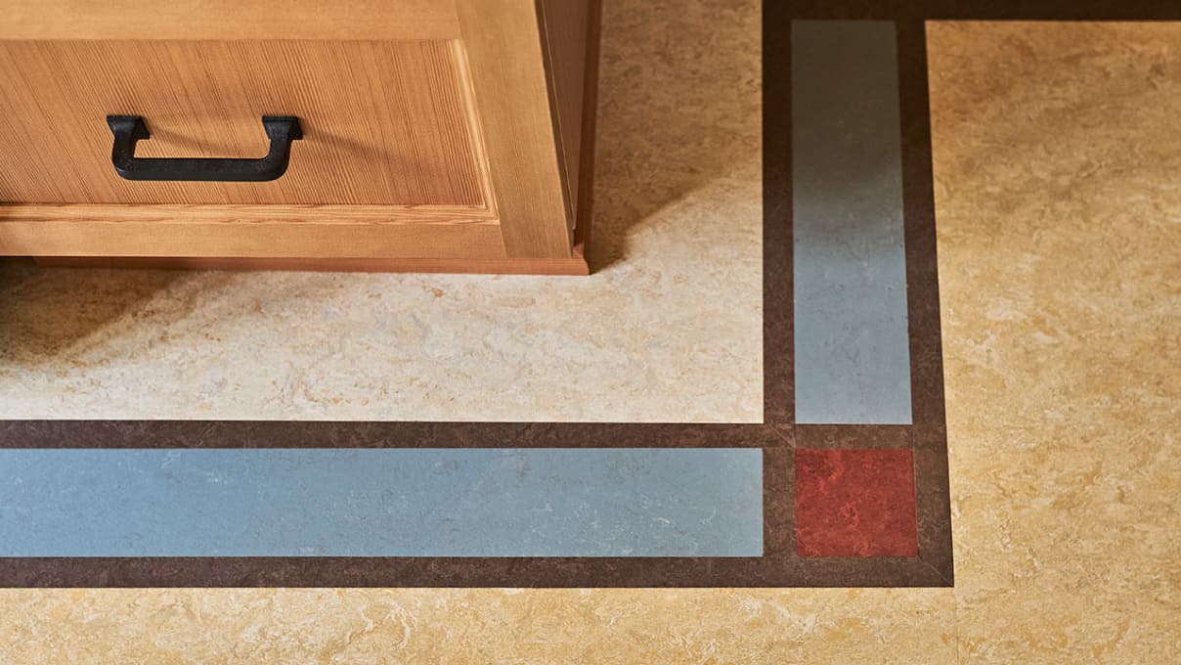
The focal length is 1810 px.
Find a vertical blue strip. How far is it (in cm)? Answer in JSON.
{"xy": [848, 225], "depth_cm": 143.7}
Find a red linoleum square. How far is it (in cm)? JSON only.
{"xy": [856, 504], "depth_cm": 134.6}
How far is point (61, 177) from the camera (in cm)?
127.0
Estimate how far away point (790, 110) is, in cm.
148.4
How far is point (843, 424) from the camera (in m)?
1.370
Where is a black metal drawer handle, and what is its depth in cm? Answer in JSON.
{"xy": [200, 164], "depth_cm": 120.5}
